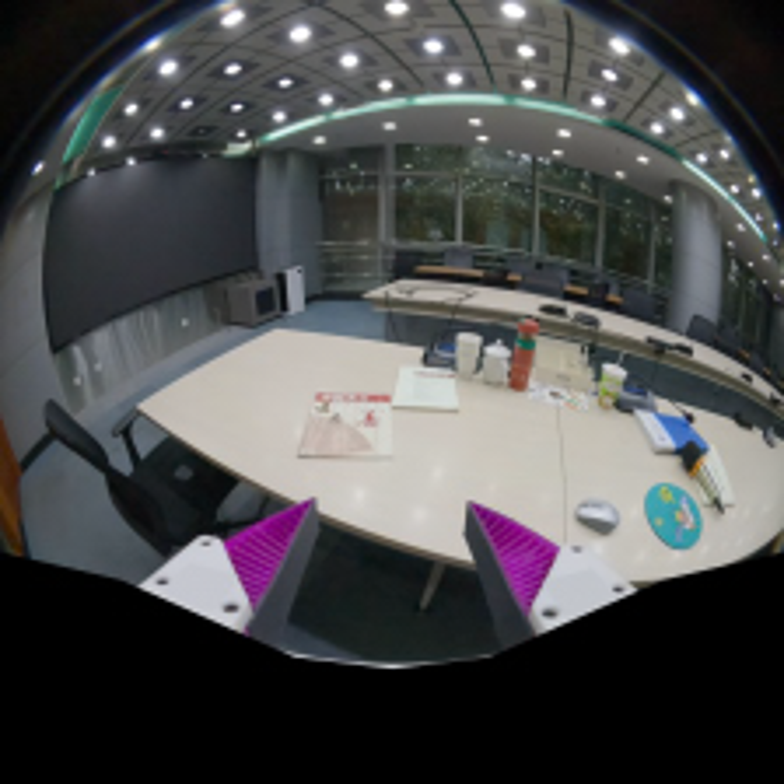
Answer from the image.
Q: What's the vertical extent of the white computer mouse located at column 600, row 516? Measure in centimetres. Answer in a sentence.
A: The white computer mouse located at column 600, row 516 rises 3.0 centimetres from the work surface.
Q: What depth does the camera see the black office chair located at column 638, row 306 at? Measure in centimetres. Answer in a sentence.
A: The scene depth at the black office chair located at column 638, row 306 is 271.8 centimetres.
